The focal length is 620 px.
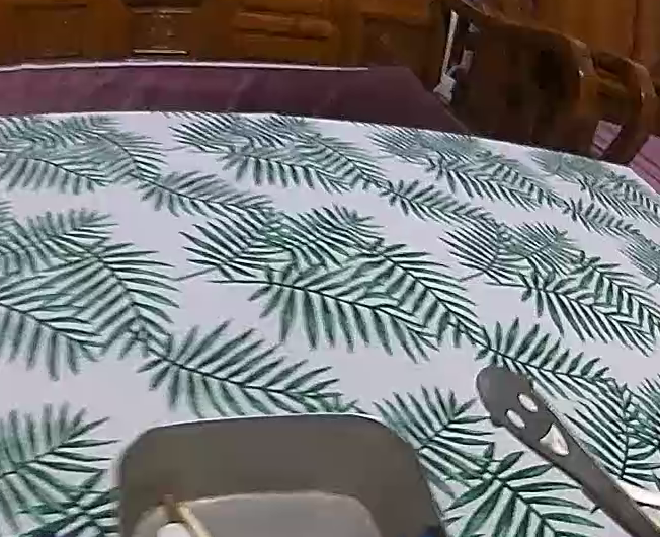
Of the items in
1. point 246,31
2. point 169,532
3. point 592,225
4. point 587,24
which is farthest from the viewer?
point 587,24

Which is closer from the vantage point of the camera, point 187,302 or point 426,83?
point 187,302

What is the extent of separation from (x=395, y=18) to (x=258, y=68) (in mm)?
337

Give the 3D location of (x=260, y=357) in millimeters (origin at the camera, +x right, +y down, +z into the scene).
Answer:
(-40, 51, 356)

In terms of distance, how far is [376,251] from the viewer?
476mm

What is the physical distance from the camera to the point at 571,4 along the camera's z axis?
4.472 feet

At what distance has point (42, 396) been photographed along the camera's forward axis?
29.9 centimetres

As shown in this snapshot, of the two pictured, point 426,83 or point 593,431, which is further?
point 426,83

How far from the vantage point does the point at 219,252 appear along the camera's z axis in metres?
0.437

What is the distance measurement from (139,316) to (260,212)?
16.0 cm

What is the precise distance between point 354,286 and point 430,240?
0.109 meters

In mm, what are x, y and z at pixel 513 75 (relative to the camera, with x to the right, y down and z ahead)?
(318, -337, 1006)

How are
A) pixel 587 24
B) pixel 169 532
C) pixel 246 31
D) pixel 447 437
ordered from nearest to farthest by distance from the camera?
pixel 169 532
pixel 447 437
pixel 246 31
pixel 587 24

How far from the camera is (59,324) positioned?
0.347 m

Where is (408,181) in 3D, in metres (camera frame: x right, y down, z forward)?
(0.076, -0.084, 0.597)

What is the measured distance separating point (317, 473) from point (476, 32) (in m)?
1.081

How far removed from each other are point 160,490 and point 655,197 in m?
0.757

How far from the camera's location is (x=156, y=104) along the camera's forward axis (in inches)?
38.05

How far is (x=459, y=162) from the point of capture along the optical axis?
670 mm

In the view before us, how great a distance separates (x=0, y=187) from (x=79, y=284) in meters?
0.163

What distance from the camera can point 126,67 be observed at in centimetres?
110.3

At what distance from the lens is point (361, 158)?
2.044 feet

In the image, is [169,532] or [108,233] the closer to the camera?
[169,532]
